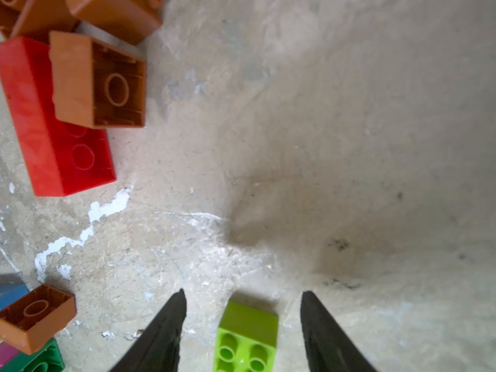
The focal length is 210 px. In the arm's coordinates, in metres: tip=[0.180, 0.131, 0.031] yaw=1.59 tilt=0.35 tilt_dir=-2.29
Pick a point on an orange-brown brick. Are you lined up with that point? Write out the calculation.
Orange-brown brick: at (96, 81)
Spot straight below the gripper: (254, 270)
Gap right in the picture ~ -0.064 m
Gap up in the picture ~ 0.091 m
Picture right, in the arm's axes = (cos(yaw), sin(yaw)) = (cos(1.59), sin(1.59)) = (-0.019, 1.000)
Picture up, in the arm's axes = (-sin(yaw), cos(yaw)) = (-1.000, -0.019)
Move = gap right * picture right + gap up * picture up = -0.064 * (-0.019, 1.000) + 0.091 * (-1.000, -0.019) = (-0.090, -0.066) m
New position = tip + move = (0.180, 0.131) + (-0.090, -0.066) = (0.090, 0.065) m
Length of the move = sqrt((-0.090)**2 + (-0.066)**2) = 0.112 m
Lined up (within 0.02 m)? 0.112 >= 0.02, so no
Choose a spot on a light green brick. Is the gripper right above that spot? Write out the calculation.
Light green brick: at (247, 335)
Spot straight below the gripper: (254, 270)
Gap right in the picture ~ 0.001 m
Gap up in the picture ~ -0.025 m
Picture right, in the arm's axes = (cos(yaw), sin(yaw)) = (cos(1.59), sin(1.59)) = (-0.019, 1.000)
Picture up, in the arm's axes = (-sin(yaw), cos(yaw)) = (-1.000, -0.019)
Move = gap right * picture right + gap up * picture up = 0.001 * (-0.019, 1.000) + (-0.025) * (-1.000, -0.019) = (0.025, 0.001) m
New position = tip + move = (0.180, 0.131) + (0.025, 0.001) = (0.205, 0.132) m
Length of the move = sqrt(0.025**2 + 0.001**2) = 0.025 m
Lined up (within 0.02 m)? 0.025 >= 0.02, so no
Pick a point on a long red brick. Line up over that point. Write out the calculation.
Long red brick: at (51, 122)
Spot straight below the gripper: (254, 270)
Gap right in the picture ~ -0.088 m
Gap up in the picture ~ 0.075 m
Picture right, in the arm's axes = (cos(yaw), sin(yaw)) = (cos(1.59), sin(1.59)) = (-0.019, 1.000)
Picture up, in the arm's axes = (-sin(yaw), cos(yaw)) = (-1.000, -0.019)
Move = gap right * picture right + gap up * picture up = -0.088 * (-0.019, 1.000) + 0.075 * (-1.000, -0.019) = (-0.073, -0.089) m
New position = tip + move = (0.180, 0.131) + (-0.073, -0.089) = (0.107, 0.042) m
Length of the move = sqrt((-0.073)**2 + (-0.089)**2) = 0.115 m
Lined up already (within 0.02 m)? 0.115 >= 0.02, so no
